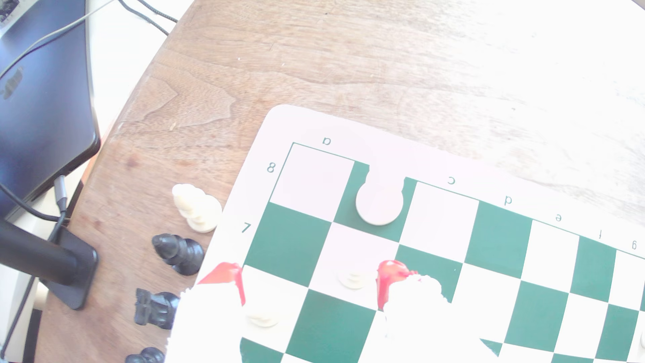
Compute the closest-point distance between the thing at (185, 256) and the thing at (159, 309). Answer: 13mm
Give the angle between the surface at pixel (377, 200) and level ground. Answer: 4°
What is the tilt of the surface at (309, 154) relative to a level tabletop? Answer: 1°
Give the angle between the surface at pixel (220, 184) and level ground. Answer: 0°
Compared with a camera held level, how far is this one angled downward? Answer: 70°
